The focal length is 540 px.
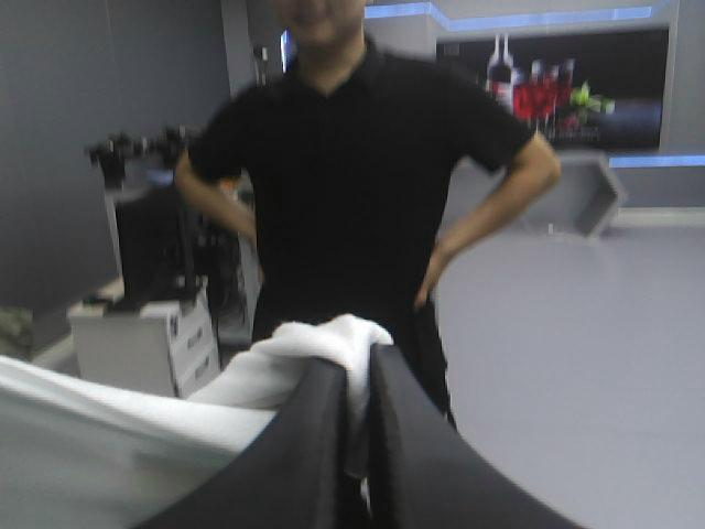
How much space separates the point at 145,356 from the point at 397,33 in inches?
140.24

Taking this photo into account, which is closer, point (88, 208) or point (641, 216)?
point (88, 208)

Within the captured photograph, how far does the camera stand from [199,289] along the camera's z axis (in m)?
2.33

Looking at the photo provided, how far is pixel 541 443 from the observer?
6.657 ft

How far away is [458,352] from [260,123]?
199.2cm

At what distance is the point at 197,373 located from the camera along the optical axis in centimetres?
230.4

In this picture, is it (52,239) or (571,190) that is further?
(571,190)

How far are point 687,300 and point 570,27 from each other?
2.42 meters

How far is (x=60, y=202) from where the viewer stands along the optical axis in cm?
321.3

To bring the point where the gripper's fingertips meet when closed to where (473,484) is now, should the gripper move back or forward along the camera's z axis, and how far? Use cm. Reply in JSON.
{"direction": "back", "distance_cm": 5.3}

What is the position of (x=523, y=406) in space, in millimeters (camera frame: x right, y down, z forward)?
(713, 690, 2261)

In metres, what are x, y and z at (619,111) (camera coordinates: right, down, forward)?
(2.235, -1.058, 4.572)

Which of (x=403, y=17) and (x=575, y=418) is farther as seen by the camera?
(x=403, y=17)

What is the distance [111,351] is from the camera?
2.12 metres

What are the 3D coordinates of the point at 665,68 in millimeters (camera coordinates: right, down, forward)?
(2546, -1376, 4444)

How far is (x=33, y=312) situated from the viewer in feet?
10.00

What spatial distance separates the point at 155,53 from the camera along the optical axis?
411.8 cm

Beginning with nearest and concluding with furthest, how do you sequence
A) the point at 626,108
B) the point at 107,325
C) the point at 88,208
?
the point at 107,325, the point at 88,208, the point at 626,108

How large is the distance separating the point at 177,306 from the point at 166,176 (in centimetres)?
101.8

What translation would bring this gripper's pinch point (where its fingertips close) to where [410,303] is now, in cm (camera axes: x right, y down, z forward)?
(11.7, 9.8, 96.8)

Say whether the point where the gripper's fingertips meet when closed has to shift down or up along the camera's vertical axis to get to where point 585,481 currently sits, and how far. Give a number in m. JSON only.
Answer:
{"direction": "down", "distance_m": 0.774}

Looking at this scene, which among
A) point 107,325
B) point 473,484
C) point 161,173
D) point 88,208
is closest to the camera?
point 473,484

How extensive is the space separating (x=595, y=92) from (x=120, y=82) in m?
3.69

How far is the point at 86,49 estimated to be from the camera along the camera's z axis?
3.40 metres

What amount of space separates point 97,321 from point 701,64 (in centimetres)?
474.8

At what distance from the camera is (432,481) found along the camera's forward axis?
0.230ft

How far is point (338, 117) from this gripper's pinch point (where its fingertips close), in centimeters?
90.3
